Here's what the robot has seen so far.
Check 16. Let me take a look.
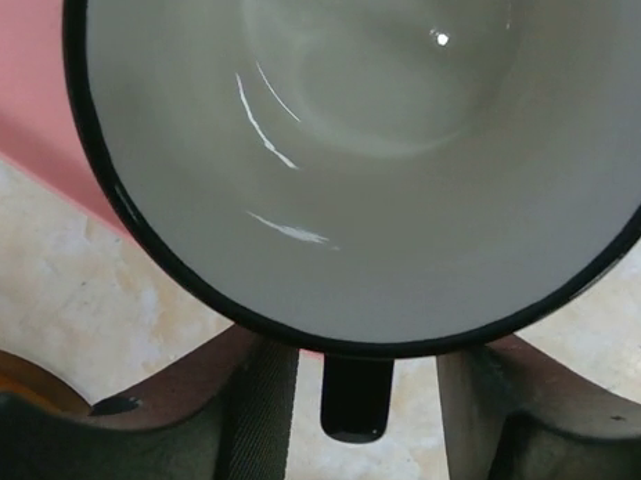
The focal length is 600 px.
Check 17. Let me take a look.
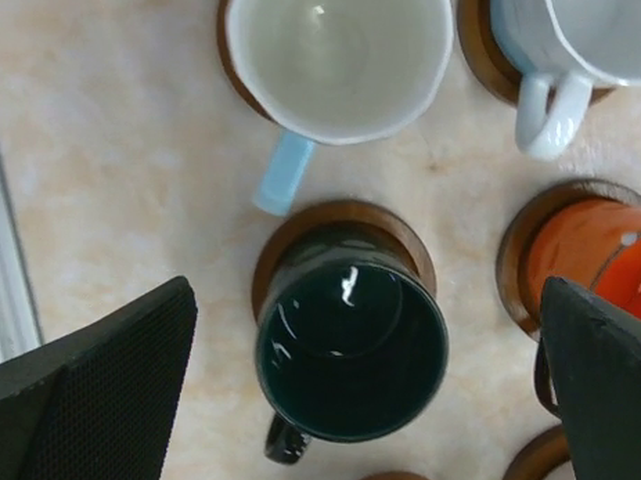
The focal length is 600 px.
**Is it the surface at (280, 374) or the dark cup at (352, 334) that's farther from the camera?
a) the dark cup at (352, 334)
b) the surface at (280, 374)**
a) the dark cup at (352, 334)

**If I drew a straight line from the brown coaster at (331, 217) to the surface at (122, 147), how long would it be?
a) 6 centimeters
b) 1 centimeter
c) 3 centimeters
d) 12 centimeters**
d) 12 centimeters

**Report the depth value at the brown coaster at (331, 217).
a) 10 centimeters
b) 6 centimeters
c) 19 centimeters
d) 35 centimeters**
d) 35 centimeters

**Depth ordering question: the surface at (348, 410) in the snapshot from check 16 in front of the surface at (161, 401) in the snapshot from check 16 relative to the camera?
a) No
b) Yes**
a) No

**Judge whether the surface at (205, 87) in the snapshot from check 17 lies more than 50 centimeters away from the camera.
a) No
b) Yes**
a) No

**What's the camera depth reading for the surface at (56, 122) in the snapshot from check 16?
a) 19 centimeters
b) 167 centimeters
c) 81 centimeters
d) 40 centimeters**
a) 19 centimeters

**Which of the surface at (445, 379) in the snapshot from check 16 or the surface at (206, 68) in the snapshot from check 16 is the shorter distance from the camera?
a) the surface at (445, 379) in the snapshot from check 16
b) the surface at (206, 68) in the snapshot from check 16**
b) the surface at (206, 68) in the snapshot from check 16

